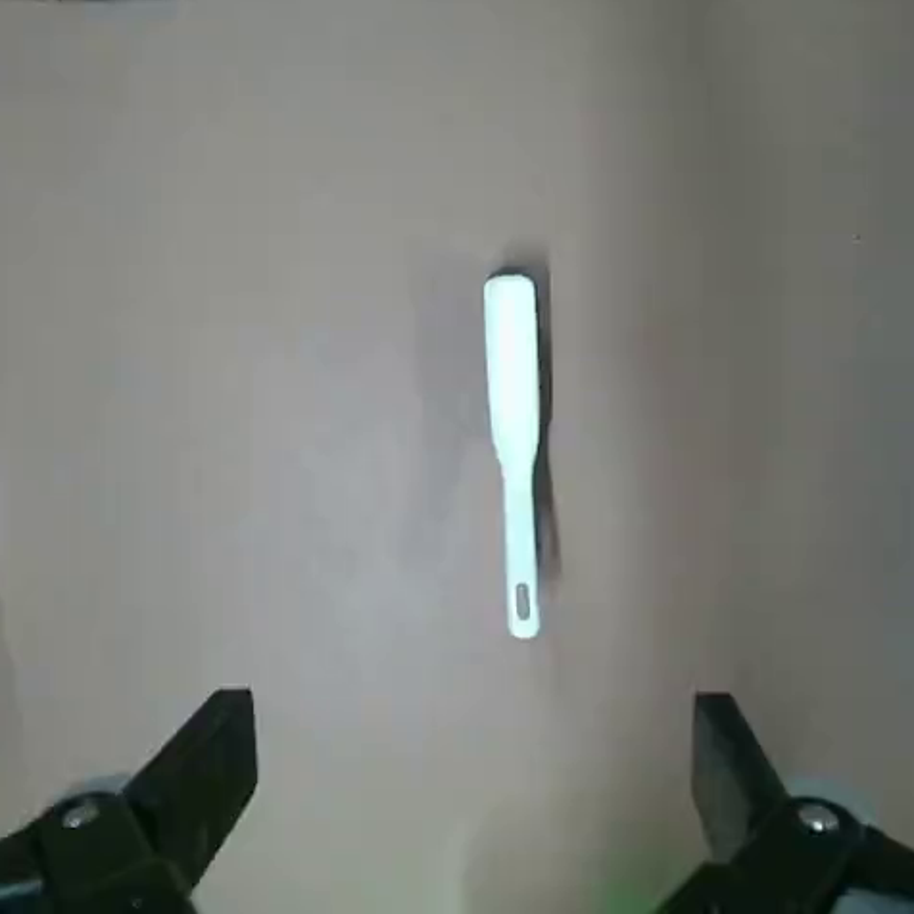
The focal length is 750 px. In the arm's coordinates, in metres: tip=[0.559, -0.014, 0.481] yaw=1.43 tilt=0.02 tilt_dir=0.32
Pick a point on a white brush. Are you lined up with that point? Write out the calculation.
White brush: at (515, 434)
Going straight down, the gripper lands at: (512, 449)
Gap right in the image ≈ 0.003 m
Gap up in the image ≈ 0.012 m
Image right, in the arm's axes = (cos(yaw), sin(yaw)) = (cos(1.43), sin(1.43)) = (0.140, 0.990)
Image up, in the arm's axes = (-sin(yaw), cos(yaw)) = (-0.990, 0.140)
Move = gap right · image right + gap up · image up = 0.003 · (0.140, 0.990) + 0.012 · (-0.990, 0.140) = (-0.011, 0.005) m
New position = tip + move = (0.559, -0.014) + (-0.011, 0.005) = (0.548, -0.009) m
Length of the move = √((-0.011)² + 0.005²) = 0.012 m
Lined up (within 0.02 m)? 0.012 < 0.02, so yes
